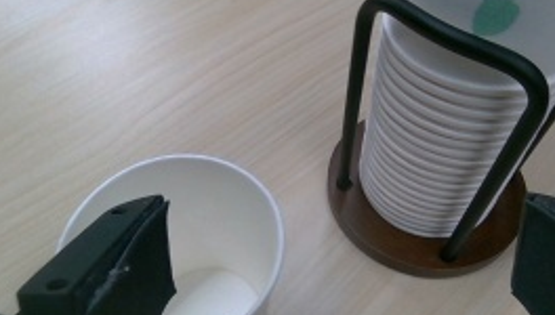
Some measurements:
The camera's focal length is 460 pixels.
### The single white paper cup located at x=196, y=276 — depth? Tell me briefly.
From the lens, the single white paper cup located at x=196, y=276 is about 22.4 centimeters away.

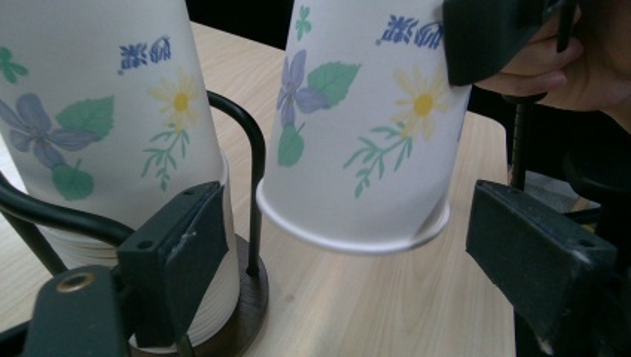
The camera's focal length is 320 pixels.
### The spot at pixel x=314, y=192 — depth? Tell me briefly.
From the lens, the spot at pixel x=314, y=192 is about 9.8 centimeters away.

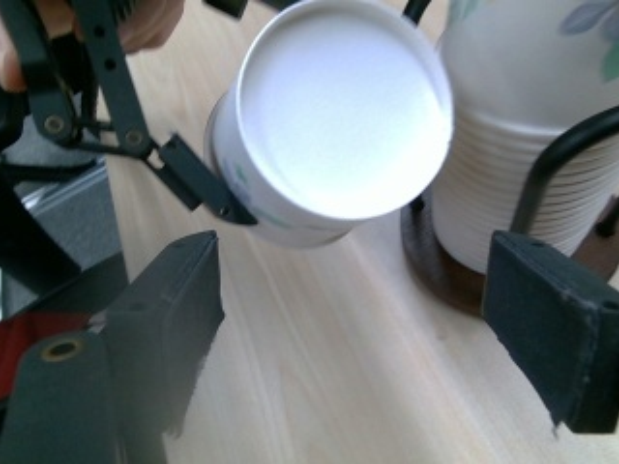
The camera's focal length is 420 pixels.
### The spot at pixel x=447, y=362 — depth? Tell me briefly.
From the lens, the spot at pixel x=447, y=362 is about 19.9 centimeters away.

